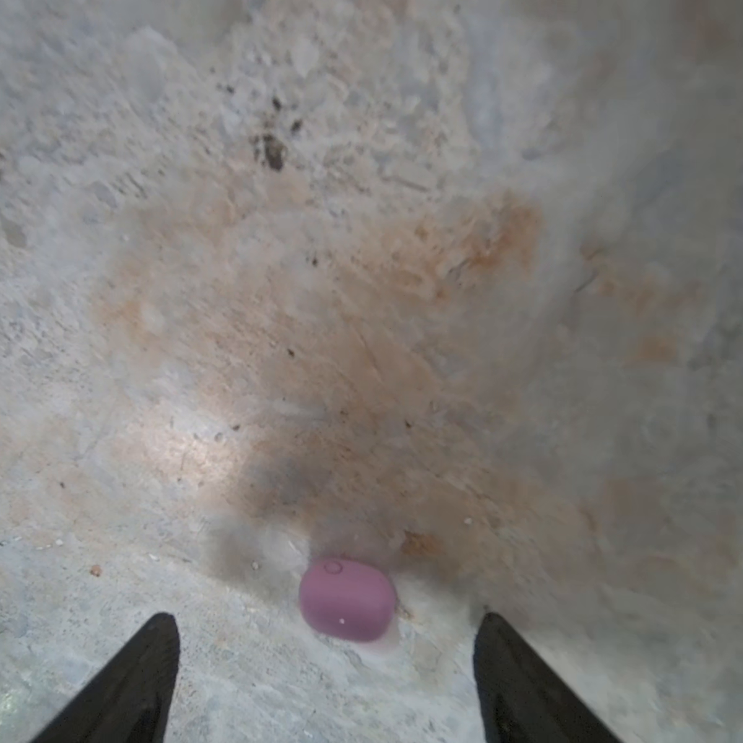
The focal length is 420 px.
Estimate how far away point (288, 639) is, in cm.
11.1
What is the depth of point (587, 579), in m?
0.093
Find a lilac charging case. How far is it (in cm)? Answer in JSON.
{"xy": [345, 592], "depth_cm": 9.6}
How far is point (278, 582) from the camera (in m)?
0.106
